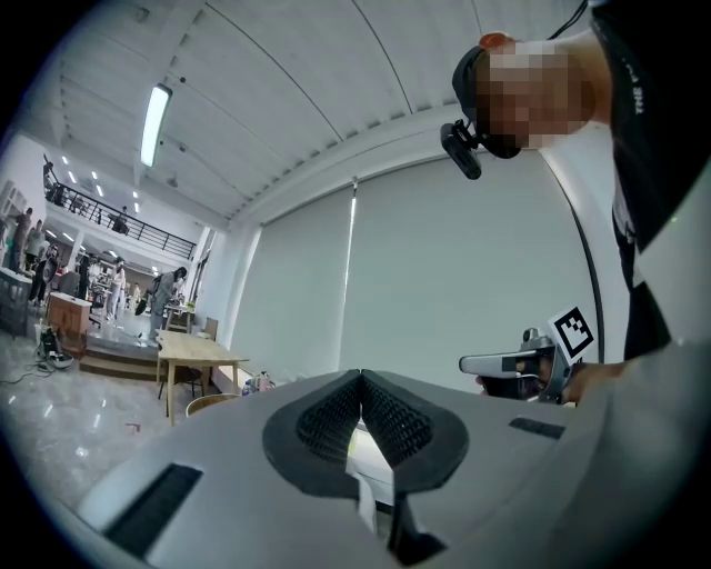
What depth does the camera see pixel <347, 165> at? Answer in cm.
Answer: roughly 146 cm
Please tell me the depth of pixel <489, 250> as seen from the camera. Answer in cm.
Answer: roughly 85 cm
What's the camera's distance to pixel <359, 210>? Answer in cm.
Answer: roughly 144 cm
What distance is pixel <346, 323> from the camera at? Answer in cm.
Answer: roughly 120 cm
